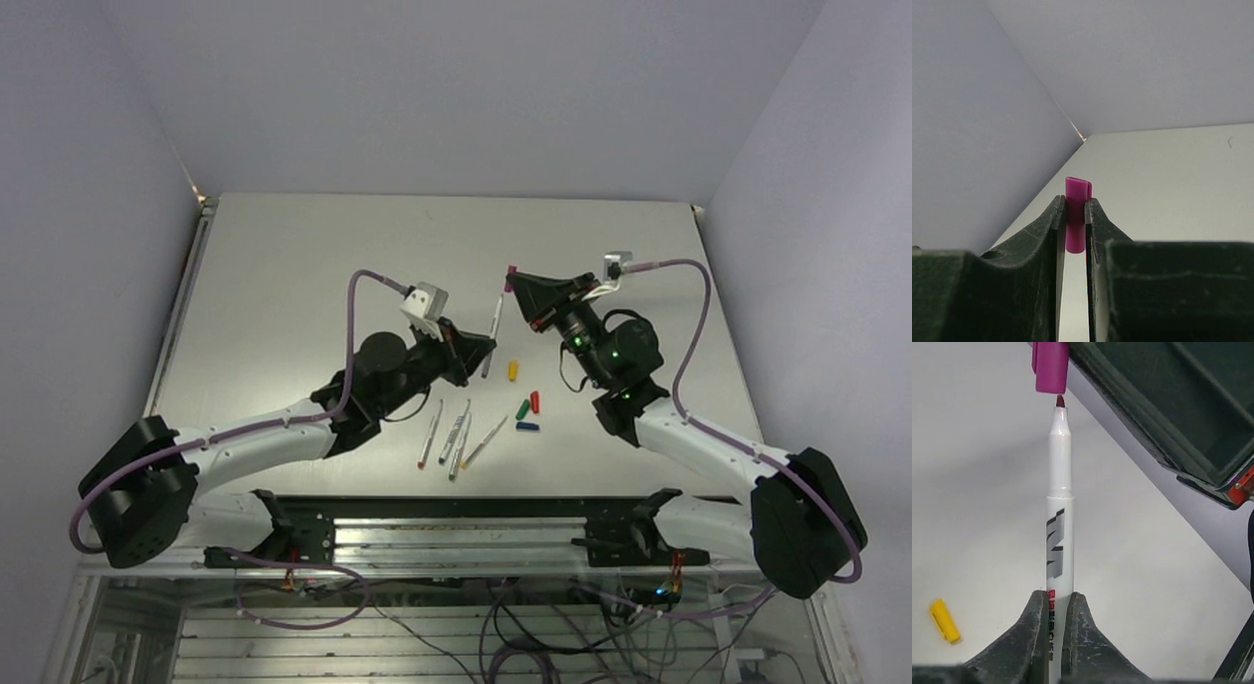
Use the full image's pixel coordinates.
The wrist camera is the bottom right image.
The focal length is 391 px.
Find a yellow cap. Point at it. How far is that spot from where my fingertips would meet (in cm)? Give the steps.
Where the fingertips would meet: pixel (1082, 606), depth ~ 14.9 cm
Yellow cap: pixel (944, 621), depth ~ 34.5 cm
Forward = object depth - fingertip depth = 34.5 - 14.9 = 19.6 cm
Right of the fingertips ~ -12.1 cm
Down from the fingertips ~ 3.8 cm
Straight-line distance = sqrt(forward**2 + right**2 + down**2) = sqrt(19.6**2 + (-12.1)**2 + 3.8**2) = 23.3 cm
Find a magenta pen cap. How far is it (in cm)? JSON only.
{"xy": [1051, 355], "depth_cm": 13.2}
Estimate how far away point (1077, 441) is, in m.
0.62
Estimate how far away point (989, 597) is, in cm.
39.0
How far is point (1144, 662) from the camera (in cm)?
44.9
